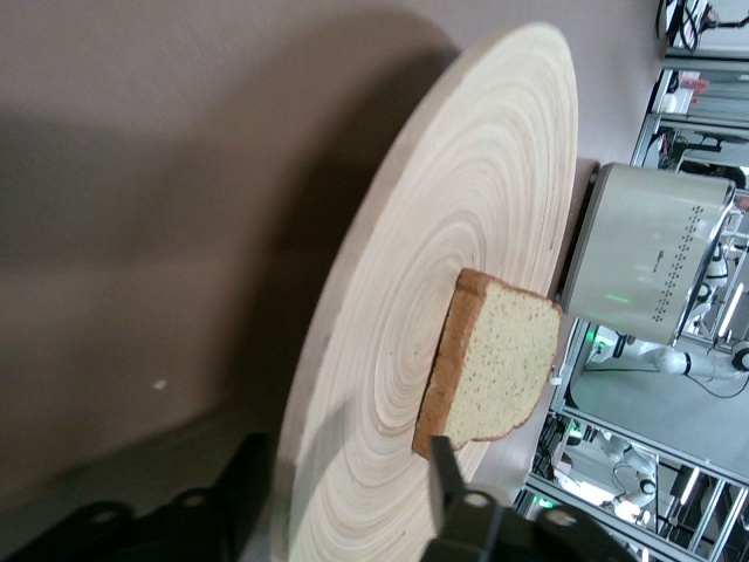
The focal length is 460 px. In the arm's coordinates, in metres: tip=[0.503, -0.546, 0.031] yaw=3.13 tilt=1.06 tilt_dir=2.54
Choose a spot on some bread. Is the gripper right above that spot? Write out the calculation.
Bread: pixel (500, 333)
Going straight down, the gripper lands at: (324, 442)
Offset right in the image ≈ 0.137 m
Offset up in the image ≈ -0.034 m (measured in the arm's xy plane; from this camera angle, the point appears above the landing spot)
Image right, in the arm's axes = (cos(yaw), sin(yaw)) = (cos(3.13), sin(3.13)) = (-1.000, 0.012)
Image up, in the arm's axes = (-sin(yaw), cos(yaw)) = (-0.012, -1.000)
Move = offset right * image right + offset up * image up = 0.137 * (-1.000, 0.012) + (-0.034) * (-0.012, -1.000) = (-0.137, 0.036) m
Goal = tip + move = (0.503, -0.546) + (-0.137, 0.036) = (0.366, -0.510) m
Distance to move = sqrt((-0.137)^2 + 0.036^2) = 0.142 m
Lined up (within 0.02 m)? 0.142 >= 0.02, so no
